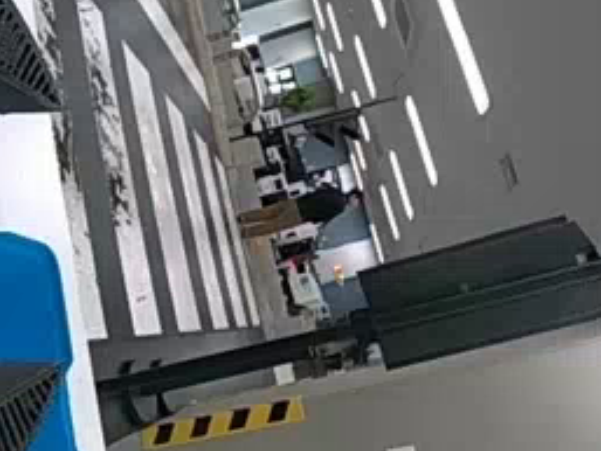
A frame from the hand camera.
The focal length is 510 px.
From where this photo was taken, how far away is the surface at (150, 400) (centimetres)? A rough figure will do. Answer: 252 centimetres, roughly.
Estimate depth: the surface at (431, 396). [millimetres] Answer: About 2285 millimetres.
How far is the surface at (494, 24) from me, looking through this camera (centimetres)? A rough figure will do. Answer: 404 centimetres or so.
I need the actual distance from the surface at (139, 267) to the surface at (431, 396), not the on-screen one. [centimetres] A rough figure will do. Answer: Straight line: 172 centimetres.
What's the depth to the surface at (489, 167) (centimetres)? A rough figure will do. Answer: It's roughly 483 centimetres from the lens.
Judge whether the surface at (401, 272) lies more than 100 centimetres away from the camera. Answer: yes
